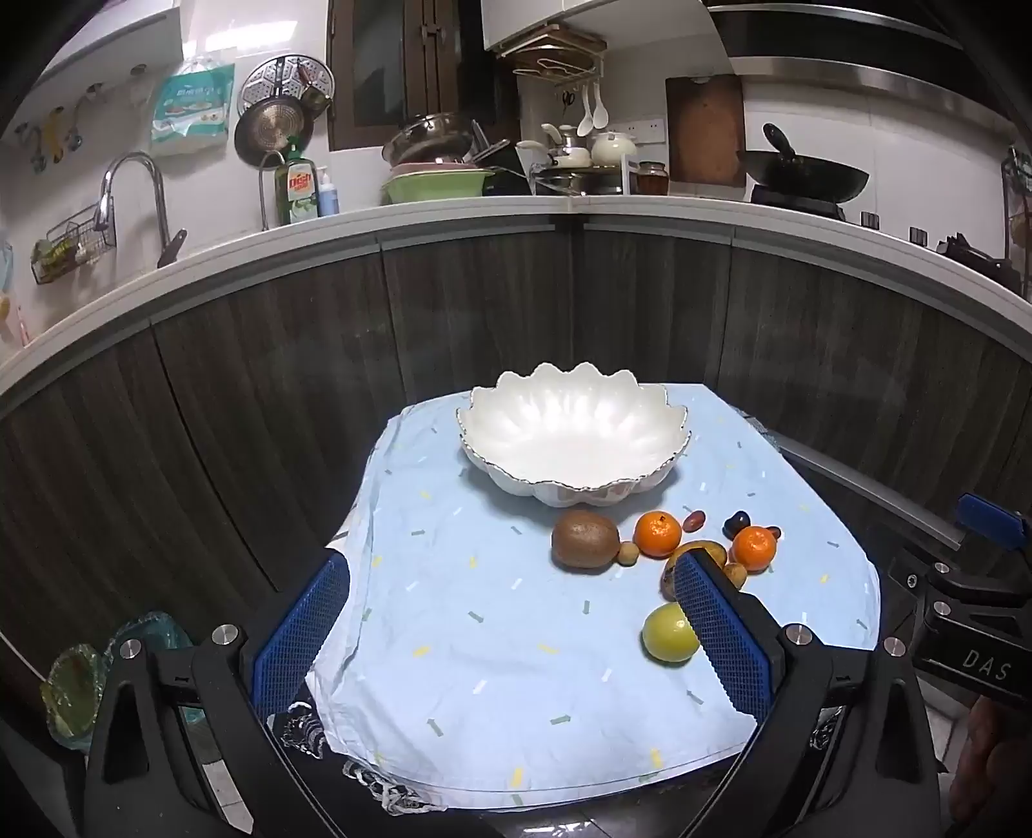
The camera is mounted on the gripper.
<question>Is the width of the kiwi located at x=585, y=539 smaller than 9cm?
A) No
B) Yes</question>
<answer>B</answer>
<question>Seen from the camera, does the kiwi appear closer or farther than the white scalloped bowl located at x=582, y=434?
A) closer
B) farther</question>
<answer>A</answer>
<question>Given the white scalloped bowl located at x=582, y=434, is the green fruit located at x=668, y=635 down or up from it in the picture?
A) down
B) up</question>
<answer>A</answer>
